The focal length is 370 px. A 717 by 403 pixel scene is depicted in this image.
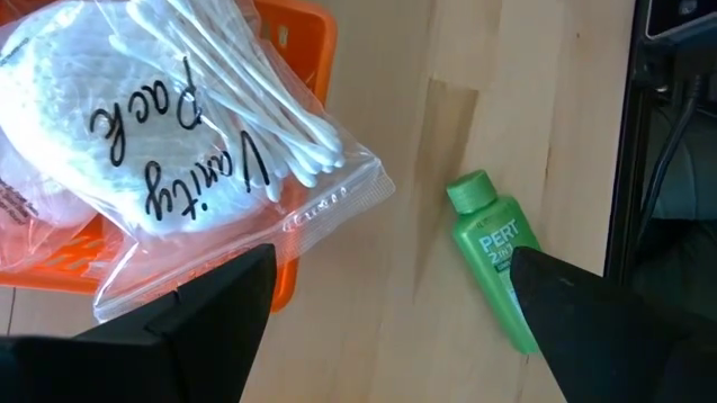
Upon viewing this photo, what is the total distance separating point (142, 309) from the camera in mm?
68

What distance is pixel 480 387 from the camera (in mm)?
213

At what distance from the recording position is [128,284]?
0.116 meters

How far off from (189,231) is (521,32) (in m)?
0.226

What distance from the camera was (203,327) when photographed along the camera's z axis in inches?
2.66

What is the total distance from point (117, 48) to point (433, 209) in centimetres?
16.2

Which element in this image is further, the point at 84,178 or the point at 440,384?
the point at 440,384

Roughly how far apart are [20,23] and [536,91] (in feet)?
0.800

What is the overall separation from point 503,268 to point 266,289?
139 millimetres

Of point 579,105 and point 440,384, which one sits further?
point 579,105

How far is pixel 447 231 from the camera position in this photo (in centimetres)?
21.2

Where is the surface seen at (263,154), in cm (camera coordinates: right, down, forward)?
(-3.1, -1.5, 12.0)

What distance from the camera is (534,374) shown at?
0.726ft

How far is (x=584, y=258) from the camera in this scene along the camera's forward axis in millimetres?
233

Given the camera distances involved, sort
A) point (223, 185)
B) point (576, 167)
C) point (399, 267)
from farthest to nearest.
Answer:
point (576, 167)
point (399, 267)
point (223, 185)

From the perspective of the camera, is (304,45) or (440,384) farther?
(440,384)

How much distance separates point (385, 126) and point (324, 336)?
119 mm

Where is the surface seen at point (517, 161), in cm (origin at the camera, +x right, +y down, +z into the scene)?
(9.8, -2.5, 22.4)

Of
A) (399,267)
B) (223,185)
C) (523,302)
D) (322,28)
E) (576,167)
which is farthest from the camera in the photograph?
(576,167)

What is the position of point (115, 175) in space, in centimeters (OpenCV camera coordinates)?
(-6.9, -0.7, 10.3)

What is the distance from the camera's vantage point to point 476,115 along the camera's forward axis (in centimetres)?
21.9

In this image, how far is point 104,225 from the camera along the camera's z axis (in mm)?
131

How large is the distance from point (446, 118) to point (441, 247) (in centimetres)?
7.5
